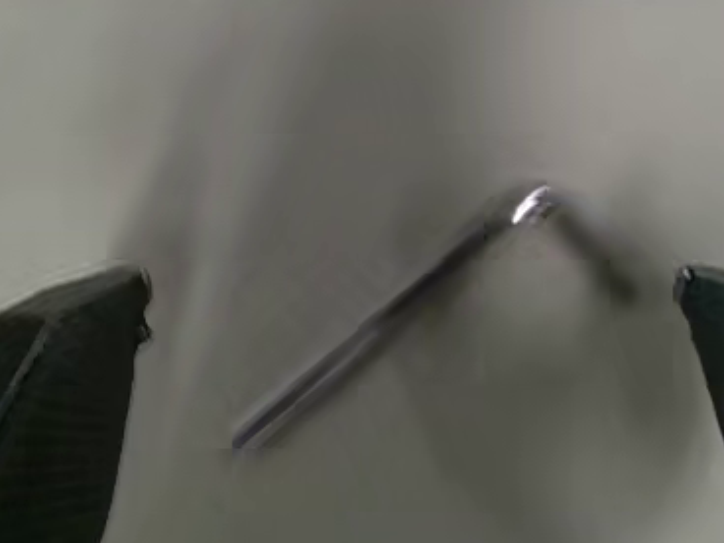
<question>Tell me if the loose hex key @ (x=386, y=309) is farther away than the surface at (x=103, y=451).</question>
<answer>Yes</answer>
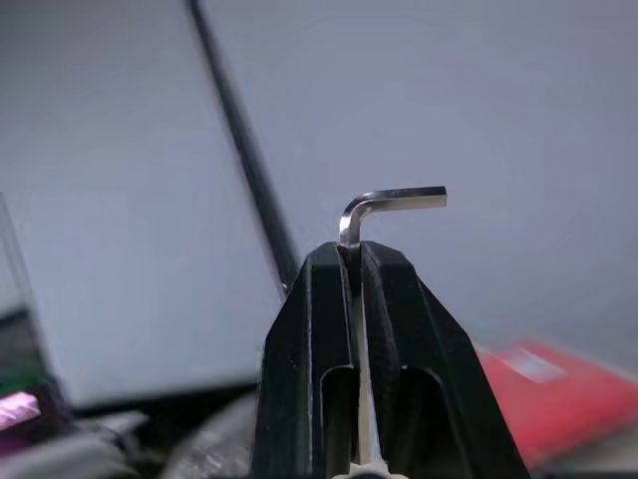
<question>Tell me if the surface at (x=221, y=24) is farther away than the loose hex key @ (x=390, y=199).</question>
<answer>Yes</answer>
